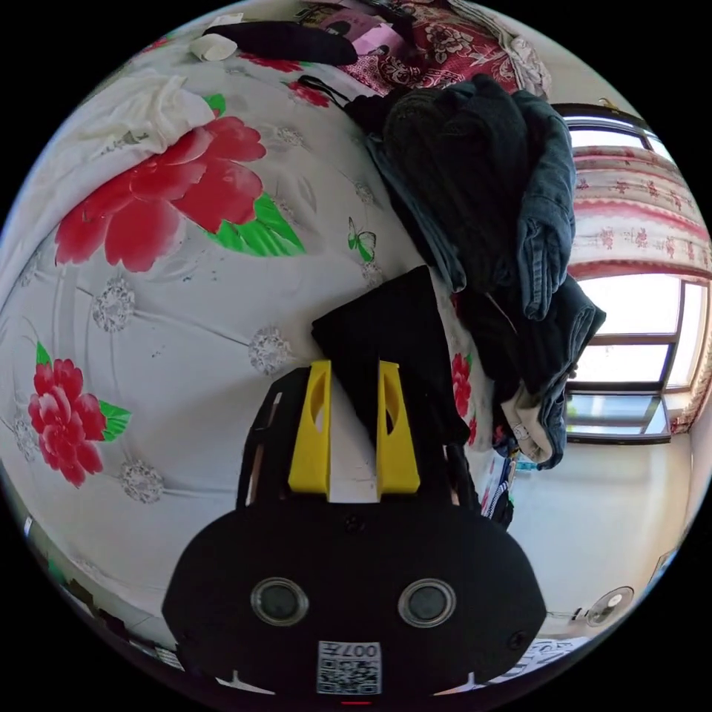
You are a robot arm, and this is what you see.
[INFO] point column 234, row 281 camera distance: 5.7 inches
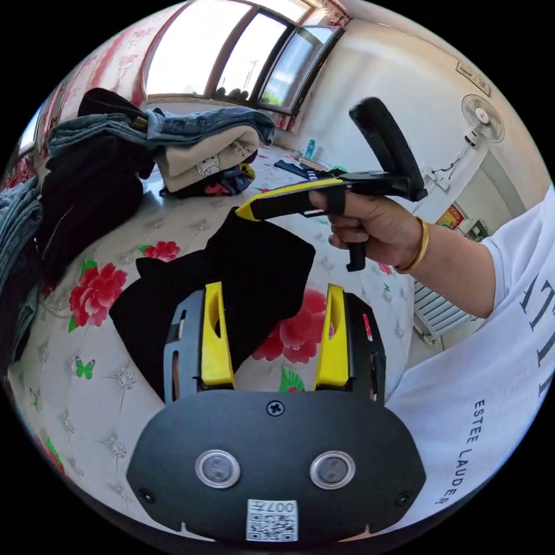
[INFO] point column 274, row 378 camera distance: 10.0 inches
